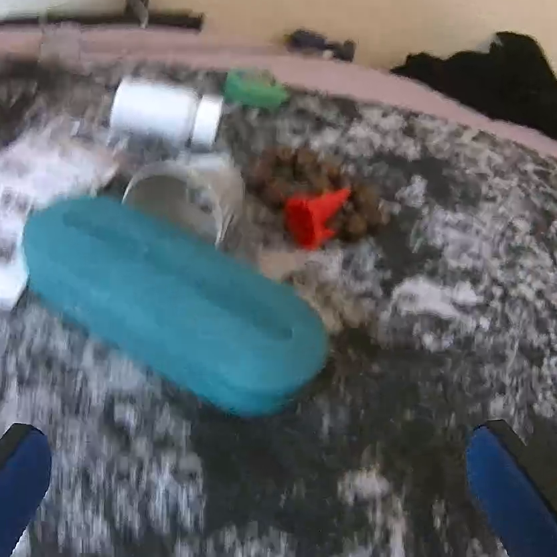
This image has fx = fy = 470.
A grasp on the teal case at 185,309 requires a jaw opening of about 6.2 cm.
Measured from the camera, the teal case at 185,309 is 19.8 cm away.
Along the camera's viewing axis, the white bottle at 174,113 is 32.7 cm out.
